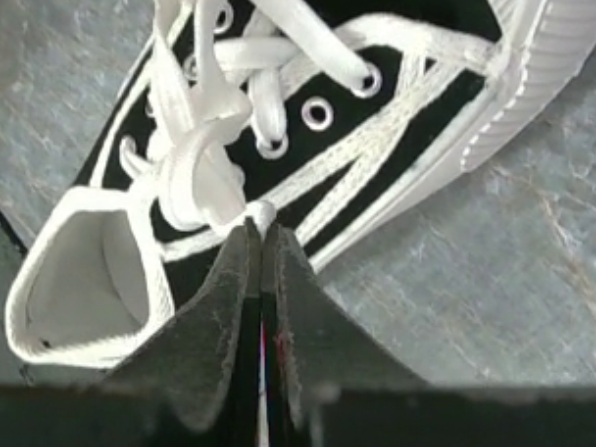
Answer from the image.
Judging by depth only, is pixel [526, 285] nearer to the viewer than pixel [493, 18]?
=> no
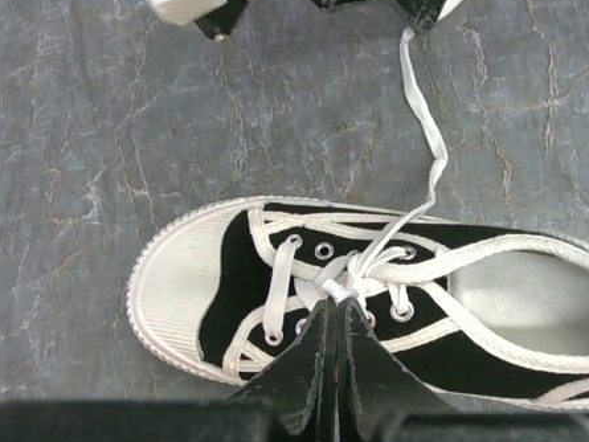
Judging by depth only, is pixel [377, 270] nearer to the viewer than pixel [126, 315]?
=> yes
